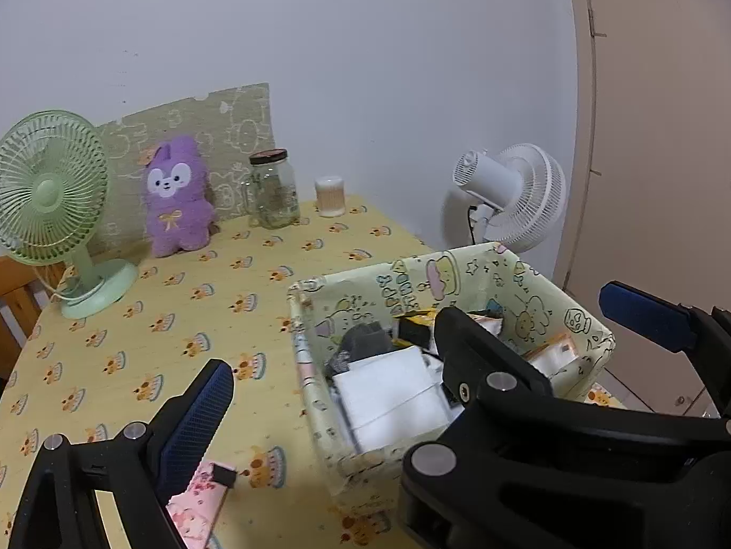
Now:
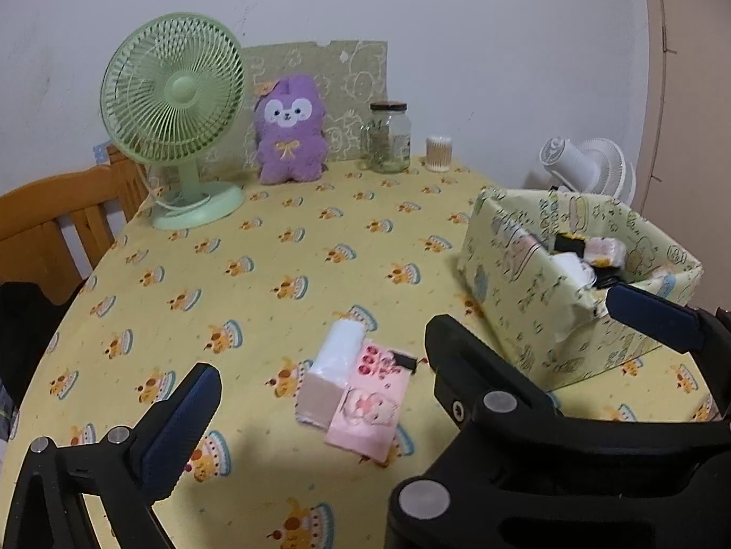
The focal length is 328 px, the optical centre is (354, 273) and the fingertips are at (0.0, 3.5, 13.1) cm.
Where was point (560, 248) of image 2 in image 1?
[404, 336]
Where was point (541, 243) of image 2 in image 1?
[382, 331]
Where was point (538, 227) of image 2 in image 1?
[382, 307]
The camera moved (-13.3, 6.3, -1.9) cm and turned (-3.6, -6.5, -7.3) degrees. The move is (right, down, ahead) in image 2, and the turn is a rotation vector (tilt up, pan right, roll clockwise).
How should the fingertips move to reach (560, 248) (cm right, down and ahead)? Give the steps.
In image 1: (404, 336)
Lens distortion: too large to triangulate
Estimated depth ≈ 26.5 cm
Right of the camera ≈ 19.5 cm
Down from the camera ≈ -2.3 cm
Offset = (right, down, depth) − fingertips = (19.5, -2.3, 26.5) − (0.0, 3.5, 13.1) = (19.5, -5.8, 13.4) cm
Between the fingers? no
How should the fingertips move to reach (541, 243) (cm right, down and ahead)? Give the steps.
In image 1: (382, 331)
Lens distortion: too large to triangulate
Estimated depth ≈ 30.1 cm
Right of the camera ≈ 19.5 cm
Down from the camera ≈ -3.1 cm
Offset = (right, down, depth) − fingertips = (19.5, -3.1, 30.1) − (0.0, 3.5, 13.1) = (19.5, -6.6, 17.0) cm
Between the fingers? no
